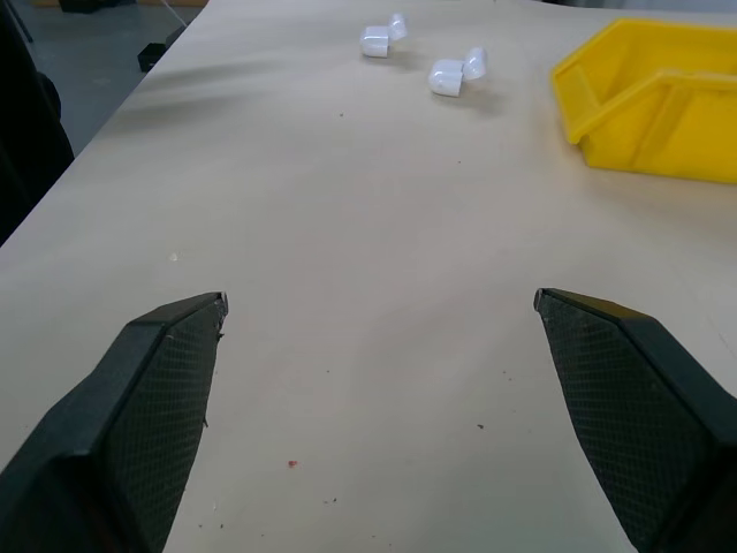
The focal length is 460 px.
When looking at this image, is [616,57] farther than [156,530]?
Yes

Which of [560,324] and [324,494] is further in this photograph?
[324,494]

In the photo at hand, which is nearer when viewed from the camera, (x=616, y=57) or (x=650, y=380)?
(x=650, y=380)

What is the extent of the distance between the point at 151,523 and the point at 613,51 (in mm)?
492

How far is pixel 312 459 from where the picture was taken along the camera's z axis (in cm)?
16.8

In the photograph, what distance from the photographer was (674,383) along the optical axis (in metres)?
0.063

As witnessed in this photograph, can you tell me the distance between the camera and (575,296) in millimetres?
93

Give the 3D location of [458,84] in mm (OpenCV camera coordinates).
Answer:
(91, -180, 424)

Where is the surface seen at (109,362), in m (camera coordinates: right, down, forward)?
(-0.037, 0.012, 0.066)

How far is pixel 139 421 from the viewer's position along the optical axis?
0.062 meters

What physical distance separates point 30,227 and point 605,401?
1.077 ft

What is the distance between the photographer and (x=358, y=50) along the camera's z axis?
0.527 meters

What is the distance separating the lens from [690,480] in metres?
0.059

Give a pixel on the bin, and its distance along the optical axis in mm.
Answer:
(656, 105), 324 mm

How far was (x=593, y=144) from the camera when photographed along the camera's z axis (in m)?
0.351

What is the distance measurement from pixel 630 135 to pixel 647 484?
34.8 centimetres

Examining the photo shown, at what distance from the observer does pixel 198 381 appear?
0.084 metres
